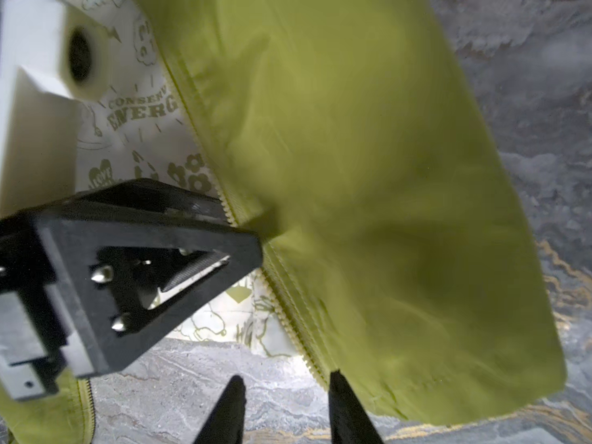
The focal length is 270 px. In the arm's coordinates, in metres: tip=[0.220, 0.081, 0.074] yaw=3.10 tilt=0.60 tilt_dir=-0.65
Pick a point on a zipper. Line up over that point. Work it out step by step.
Zipper: pixel (291, 302)
Where the gripper would land: (338, 321)
Error right in the picture ≈ -0.027 m
Error up in the picture ≈ 0.007 m
Picture right, in the arm's axes = (cos(yaw), sin(yaw)) = (cos(3.10), sin(3.10)) = (-0.999, 0.042)
Picture up, in the arm's axes = (-sin(yaw), cos(yaw)) = (-0.042, -0.999)
Move = error right × picture right + error up × picture up = -0.027 × (-0.999, 0.042) + 0.007 × (-0.042, -0.999) = (0.027, -0.008) m
Goal = tip + move = (0.220, 0.081) + (0.027, -0.008) = (0.247, 0.073) m
Length of the move = √(0.027² + (-0.008)²) = 0.028 m
Lined up to begin with (within 0.02 m)? 0.028 ≥ 0.02, so no
